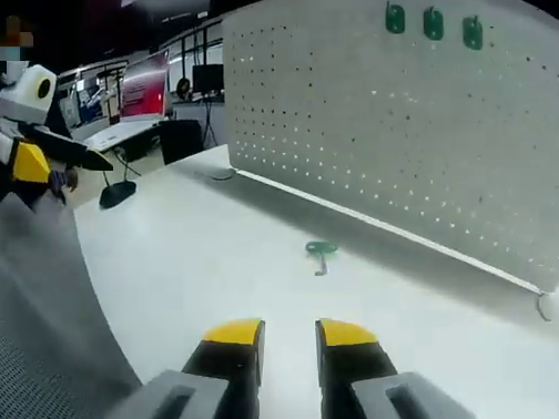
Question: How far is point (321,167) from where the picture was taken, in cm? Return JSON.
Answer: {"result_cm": 38.4}

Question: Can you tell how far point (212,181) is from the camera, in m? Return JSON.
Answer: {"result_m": 0.507}

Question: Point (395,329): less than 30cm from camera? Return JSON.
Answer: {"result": true}

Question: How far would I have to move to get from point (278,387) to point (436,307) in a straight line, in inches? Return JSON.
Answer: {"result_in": 7.8}

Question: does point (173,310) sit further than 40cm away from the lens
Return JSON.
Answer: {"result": false}

